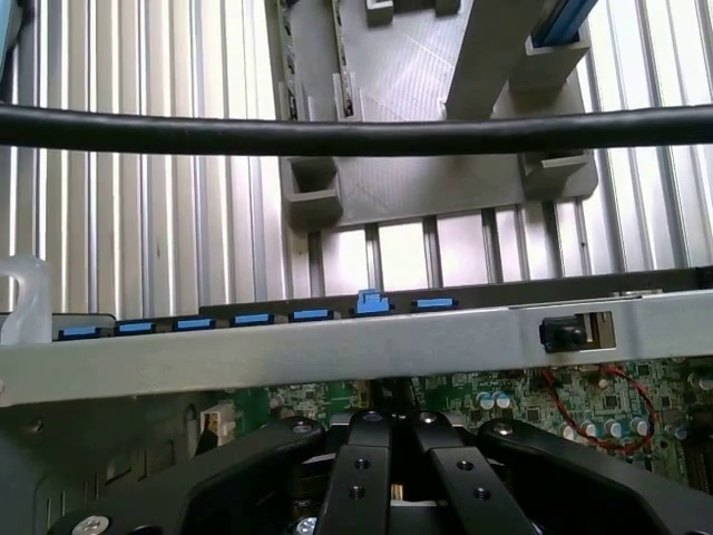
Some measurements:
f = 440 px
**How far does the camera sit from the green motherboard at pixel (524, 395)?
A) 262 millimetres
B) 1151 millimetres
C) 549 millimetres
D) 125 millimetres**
A) 262 millimetres

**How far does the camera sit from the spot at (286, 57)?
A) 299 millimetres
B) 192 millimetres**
A) 299 millimetres

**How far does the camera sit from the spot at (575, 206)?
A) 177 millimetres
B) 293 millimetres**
B) 293 millimetres

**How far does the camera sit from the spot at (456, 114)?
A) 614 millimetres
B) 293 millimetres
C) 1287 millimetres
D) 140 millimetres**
B) 293 millimetres

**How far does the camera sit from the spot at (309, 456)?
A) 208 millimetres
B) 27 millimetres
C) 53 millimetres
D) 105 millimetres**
D) 105 millimetres

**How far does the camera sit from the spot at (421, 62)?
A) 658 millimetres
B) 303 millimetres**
B) 303 millimetres

